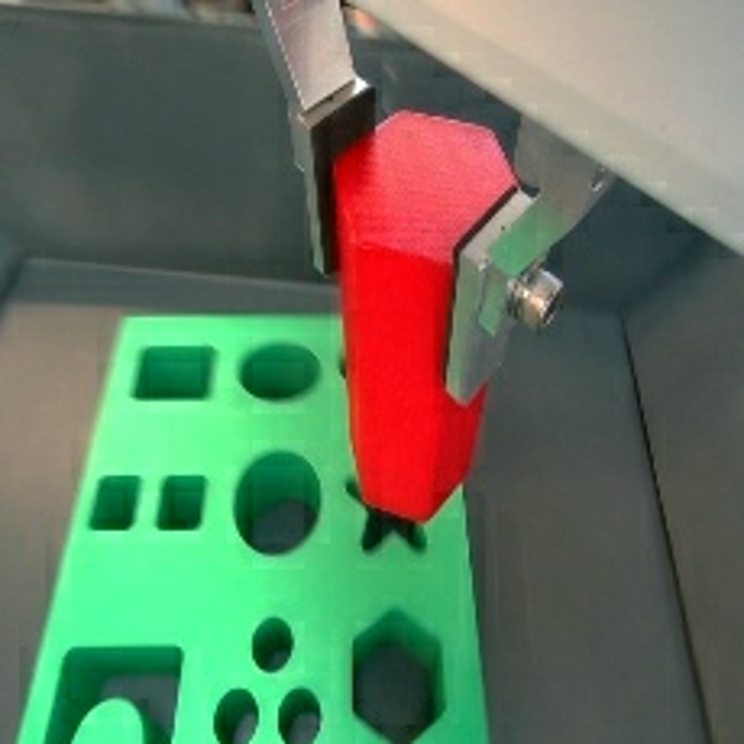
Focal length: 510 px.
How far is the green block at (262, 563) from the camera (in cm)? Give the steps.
Actual span: about 22.4 cm
Endpoints: (62, 566), (466, 560)
Span in the image = sqrt((466 - 62)^2 + (566 - 560)^2) = 404 px
Depth = focal length * actual span / span in the image = 510 * 22.4 / 404 = 28.3 cm
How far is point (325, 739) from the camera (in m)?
0.243
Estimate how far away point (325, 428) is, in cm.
31.9
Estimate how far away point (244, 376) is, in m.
0.344
